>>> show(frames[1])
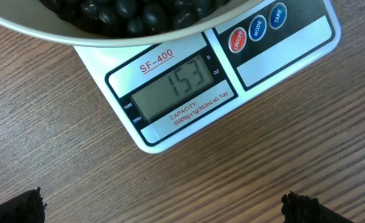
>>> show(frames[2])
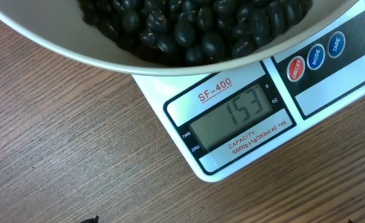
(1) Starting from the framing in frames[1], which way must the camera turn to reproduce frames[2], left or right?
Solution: left
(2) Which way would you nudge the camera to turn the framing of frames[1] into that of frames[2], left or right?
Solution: left
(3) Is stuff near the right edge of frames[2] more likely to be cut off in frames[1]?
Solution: no
